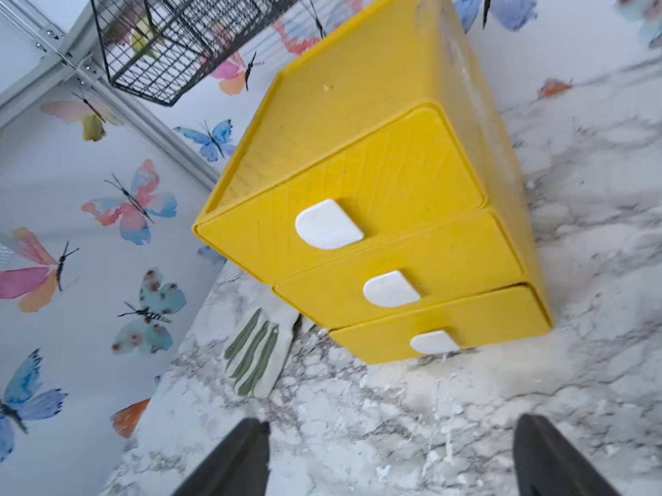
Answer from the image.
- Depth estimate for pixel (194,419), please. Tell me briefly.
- Pixel (194,419) sits about 0.537 m away.
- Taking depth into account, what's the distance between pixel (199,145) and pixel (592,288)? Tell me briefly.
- It comes to 0.722 m.
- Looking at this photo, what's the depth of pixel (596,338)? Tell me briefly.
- Somewhere near 0.259 m.
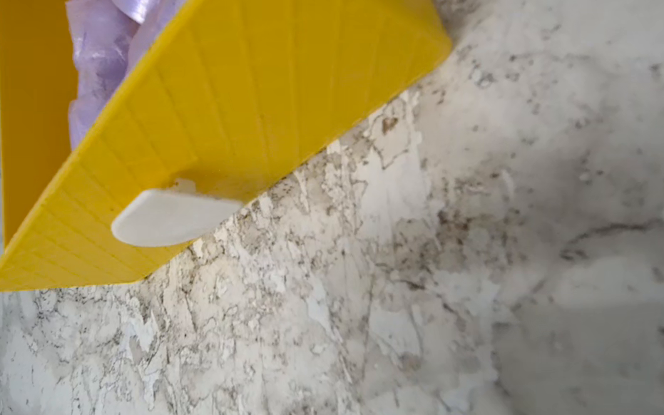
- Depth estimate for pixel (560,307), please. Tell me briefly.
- Pixel (560,307) sits about 0.109 m away.
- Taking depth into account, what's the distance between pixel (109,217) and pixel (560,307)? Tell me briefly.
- It comes to 0.129 m.
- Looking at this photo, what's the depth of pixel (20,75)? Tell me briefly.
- Somewhere near 0.218 m.
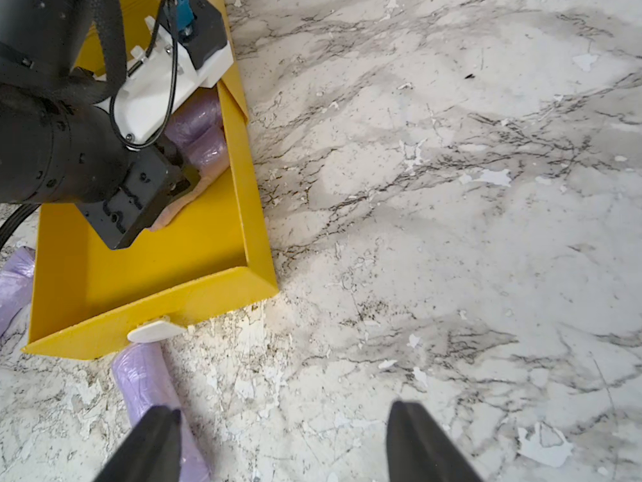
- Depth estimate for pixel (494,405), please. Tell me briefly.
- Pixel (494,405) sits about 0.277 m away.
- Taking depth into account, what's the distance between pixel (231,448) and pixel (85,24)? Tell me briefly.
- It comes to 0.263 m.
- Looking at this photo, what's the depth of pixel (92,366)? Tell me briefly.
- Somewhere near 0.359 m.
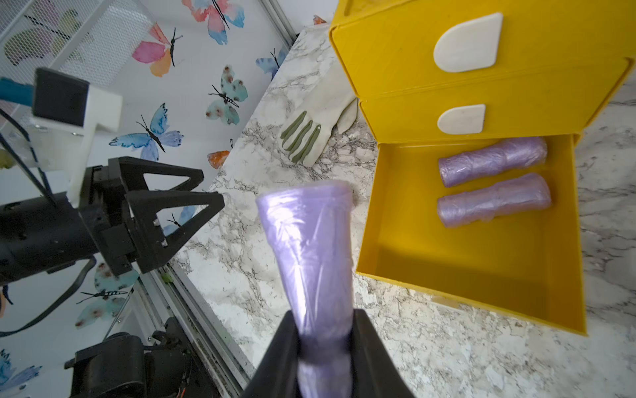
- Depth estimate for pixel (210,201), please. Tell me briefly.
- Pixel (210,201) sits about 0.218 m away.
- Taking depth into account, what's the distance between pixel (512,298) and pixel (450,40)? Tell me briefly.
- It comes to 0.239 m.
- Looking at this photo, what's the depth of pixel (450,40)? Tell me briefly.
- Somewhere near 0.148 m.
